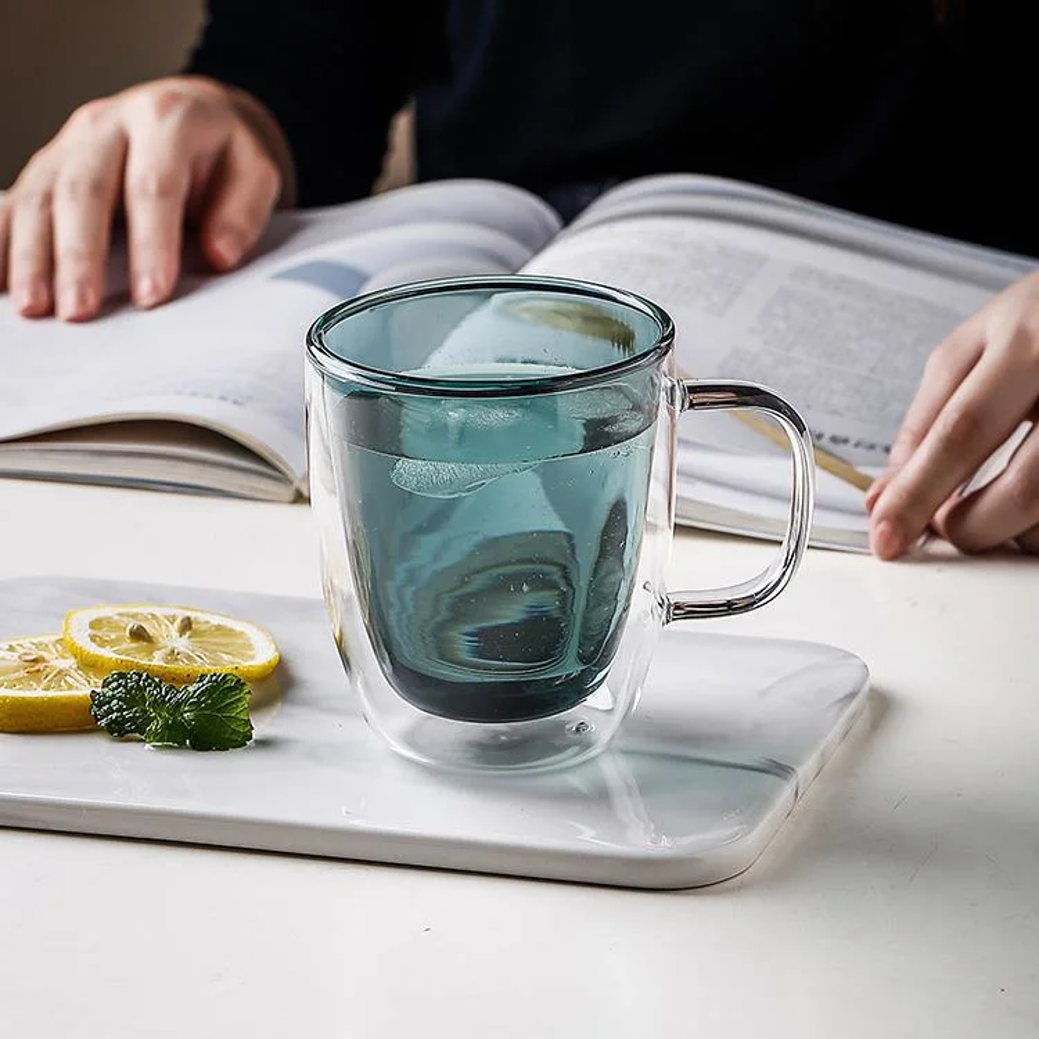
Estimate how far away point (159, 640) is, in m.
0.774
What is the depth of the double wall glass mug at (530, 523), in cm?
72.7
